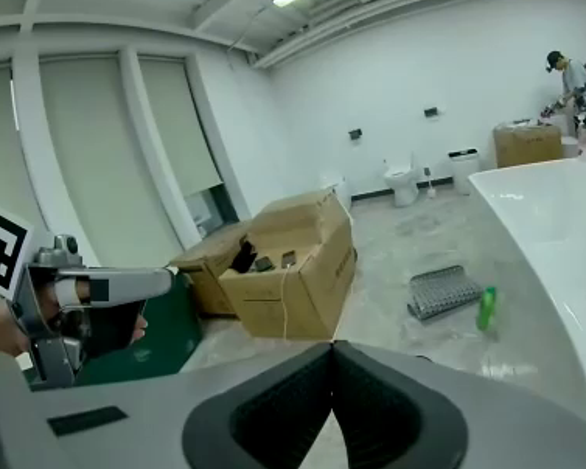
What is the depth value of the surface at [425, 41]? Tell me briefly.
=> About 2.26 m.
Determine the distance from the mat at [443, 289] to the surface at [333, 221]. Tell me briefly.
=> The distance is about 0.78 m.
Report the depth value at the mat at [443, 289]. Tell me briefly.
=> I'd estimate 1.11 m.
